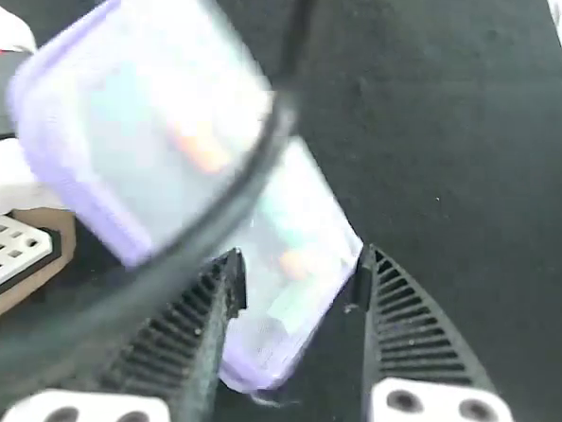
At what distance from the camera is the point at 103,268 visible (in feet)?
0.877

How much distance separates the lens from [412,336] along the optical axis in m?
0.100

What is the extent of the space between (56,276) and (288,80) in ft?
0.723

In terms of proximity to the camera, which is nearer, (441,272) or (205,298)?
(205,298)

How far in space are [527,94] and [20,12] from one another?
45.3cm

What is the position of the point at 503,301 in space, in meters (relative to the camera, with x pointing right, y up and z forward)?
(0.187, -0.076, 0.362)

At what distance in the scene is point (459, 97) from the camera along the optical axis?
40.6cm

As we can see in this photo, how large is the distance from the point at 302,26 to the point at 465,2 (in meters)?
0.199

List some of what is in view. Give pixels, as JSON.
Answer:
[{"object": "black cable", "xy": [270, 146]}, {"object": "pouch", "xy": [147, 127]}]

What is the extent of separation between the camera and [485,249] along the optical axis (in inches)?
14.55

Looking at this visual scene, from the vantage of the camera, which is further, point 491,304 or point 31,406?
point 491,304

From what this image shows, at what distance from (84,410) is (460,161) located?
37.4 cm

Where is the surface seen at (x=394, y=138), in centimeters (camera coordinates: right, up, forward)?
(9.7, 6.2, 36.8)

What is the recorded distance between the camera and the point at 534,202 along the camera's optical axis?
40.2 cm

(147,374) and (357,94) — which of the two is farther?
(357,94)

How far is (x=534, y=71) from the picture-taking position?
451 mm

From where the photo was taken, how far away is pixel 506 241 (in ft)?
1.245

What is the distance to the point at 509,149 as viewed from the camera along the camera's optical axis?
41.0 centimetres
